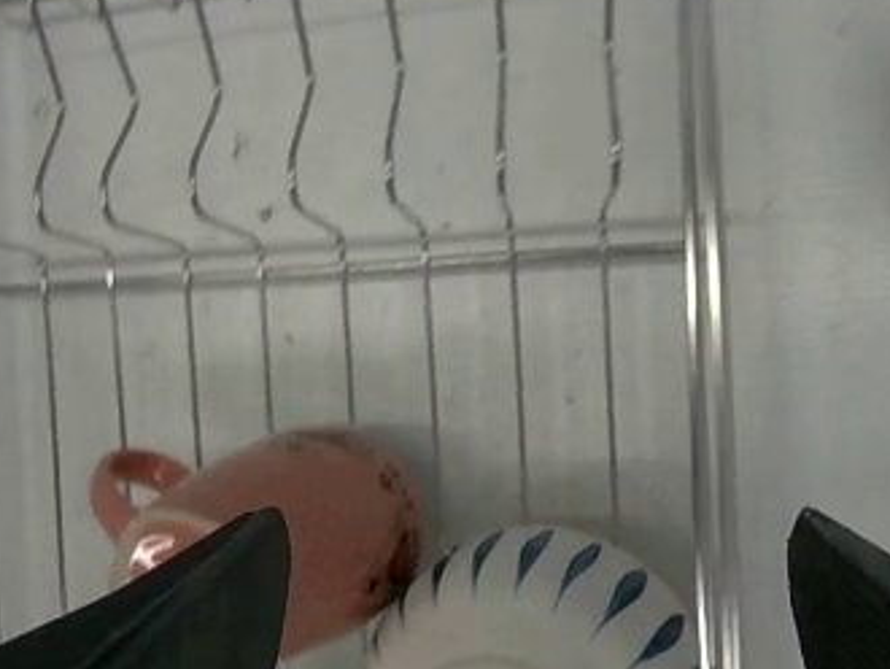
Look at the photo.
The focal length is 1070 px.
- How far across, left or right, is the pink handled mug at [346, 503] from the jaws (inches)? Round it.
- left by 2in
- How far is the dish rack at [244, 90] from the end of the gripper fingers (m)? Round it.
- 0.29m
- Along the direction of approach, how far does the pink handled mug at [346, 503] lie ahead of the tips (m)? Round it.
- 0.09m
